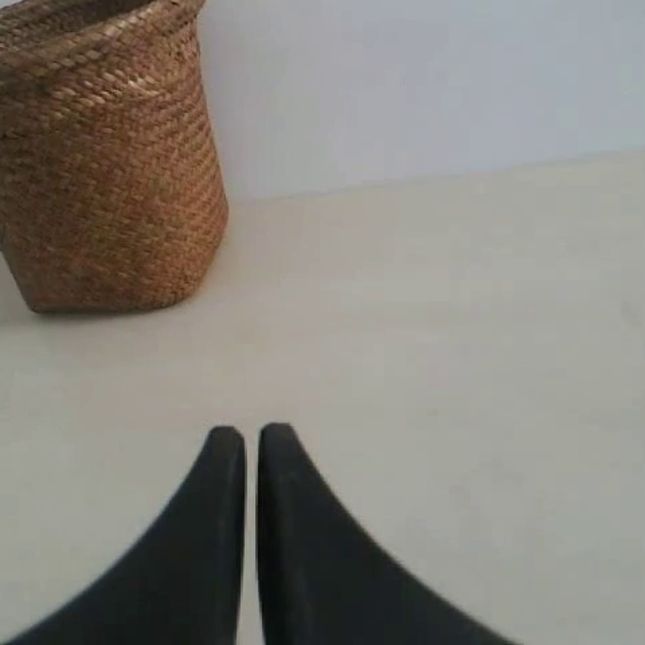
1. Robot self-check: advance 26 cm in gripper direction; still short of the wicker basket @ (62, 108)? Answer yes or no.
Yes
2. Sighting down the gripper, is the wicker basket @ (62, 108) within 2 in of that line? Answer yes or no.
No
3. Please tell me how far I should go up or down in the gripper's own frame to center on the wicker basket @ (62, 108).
Up by 3.3 cm
